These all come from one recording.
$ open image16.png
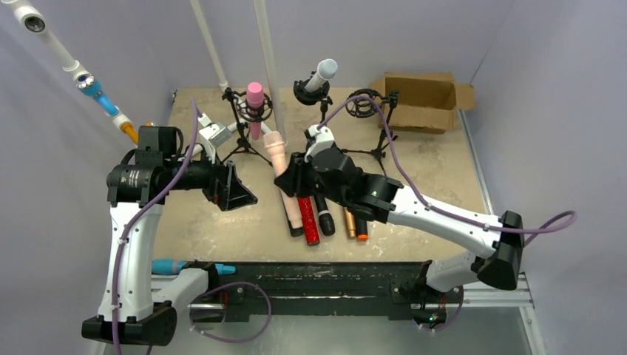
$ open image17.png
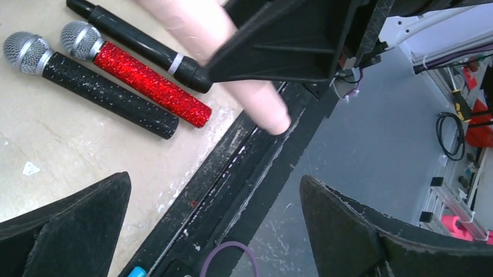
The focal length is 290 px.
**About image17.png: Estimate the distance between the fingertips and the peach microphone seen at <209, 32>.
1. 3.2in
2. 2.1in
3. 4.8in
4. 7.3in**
1

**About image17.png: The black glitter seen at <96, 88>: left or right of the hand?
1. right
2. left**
2

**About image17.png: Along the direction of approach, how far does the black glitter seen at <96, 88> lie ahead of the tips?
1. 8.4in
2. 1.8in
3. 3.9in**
1

